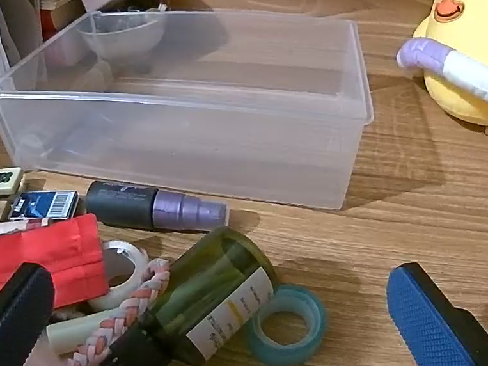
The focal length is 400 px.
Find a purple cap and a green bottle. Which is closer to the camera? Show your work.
Purple cap: at (178, 212), depth ≈ 22.9 cm
Green bottle: at (220, 281), depth ≈ 15.1 cm
Comparison: 15.1 < 22.9
Answer: green bottle
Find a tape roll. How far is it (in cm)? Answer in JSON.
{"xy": [302, 302], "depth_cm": 18.7}
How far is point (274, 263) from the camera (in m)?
0.218
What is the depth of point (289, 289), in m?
0.192
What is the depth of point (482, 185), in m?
0.251
